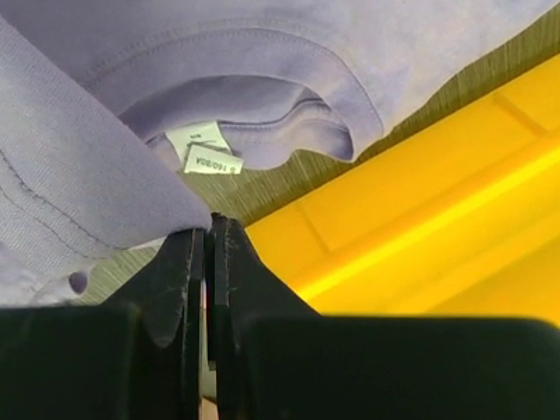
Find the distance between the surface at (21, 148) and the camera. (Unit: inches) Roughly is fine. Approx. 5 inches.
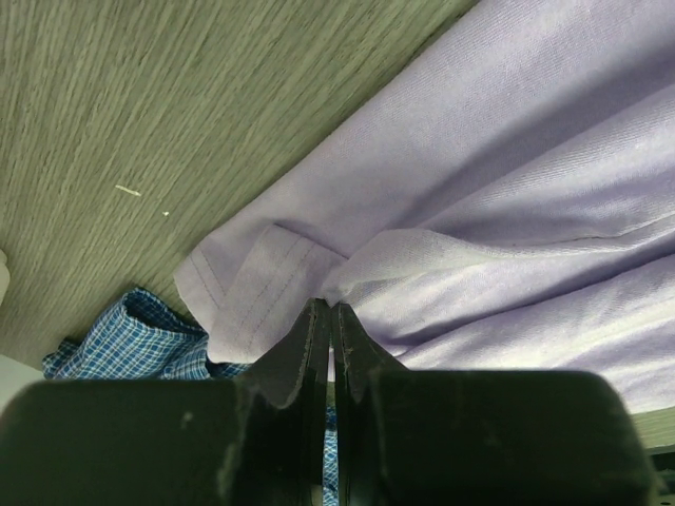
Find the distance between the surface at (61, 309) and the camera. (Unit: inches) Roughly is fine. Approx. 10 inches.
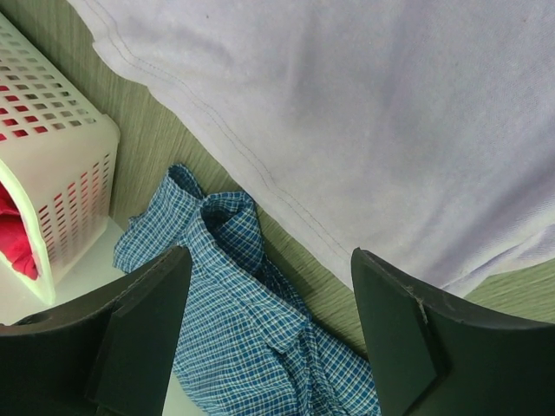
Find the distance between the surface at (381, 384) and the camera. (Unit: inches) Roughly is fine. Approx. 4 inches.
